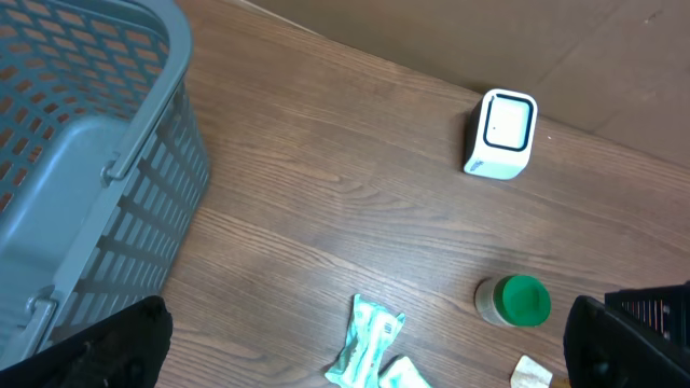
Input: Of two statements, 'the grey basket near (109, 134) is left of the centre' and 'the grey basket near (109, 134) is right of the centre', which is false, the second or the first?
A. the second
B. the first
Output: A
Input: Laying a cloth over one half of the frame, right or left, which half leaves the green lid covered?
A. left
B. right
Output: B
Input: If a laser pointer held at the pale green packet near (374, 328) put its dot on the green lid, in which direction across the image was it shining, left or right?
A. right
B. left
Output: A
